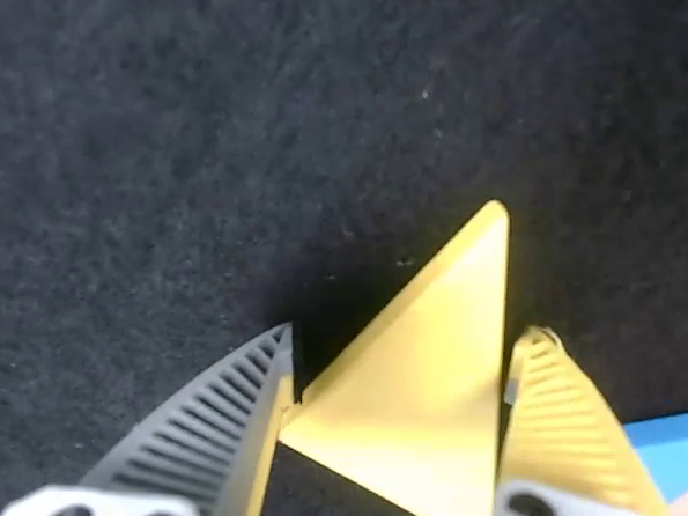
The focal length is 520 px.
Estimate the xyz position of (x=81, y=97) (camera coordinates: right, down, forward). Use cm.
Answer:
(-4.2, -2.6, 8.3)

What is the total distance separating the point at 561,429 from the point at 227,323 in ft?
0.212

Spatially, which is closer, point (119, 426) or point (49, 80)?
point (49, 80)

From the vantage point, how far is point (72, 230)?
0.095 meters

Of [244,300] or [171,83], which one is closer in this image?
[171,83]

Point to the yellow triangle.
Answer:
[431, 391]

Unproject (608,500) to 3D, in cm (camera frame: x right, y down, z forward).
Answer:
(3.8, 3.5, 7.8)

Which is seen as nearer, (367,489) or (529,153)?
(529,153)

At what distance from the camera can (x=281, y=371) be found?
0.340ft

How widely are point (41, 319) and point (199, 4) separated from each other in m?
0.070

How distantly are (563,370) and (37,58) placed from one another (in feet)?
0.355

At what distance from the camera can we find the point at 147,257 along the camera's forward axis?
98 millimetres

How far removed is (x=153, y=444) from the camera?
0.087 m

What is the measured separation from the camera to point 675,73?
0.085 m

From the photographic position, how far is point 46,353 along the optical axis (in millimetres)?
109

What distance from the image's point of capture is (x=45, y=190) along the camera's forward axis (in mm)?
91

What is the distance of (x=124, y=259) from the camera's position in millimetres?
99

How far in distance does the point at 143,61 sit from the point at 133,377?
0.066 metres

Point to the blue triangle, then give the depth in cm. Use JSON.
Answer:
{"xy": [674, 447], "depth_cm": 12.5}
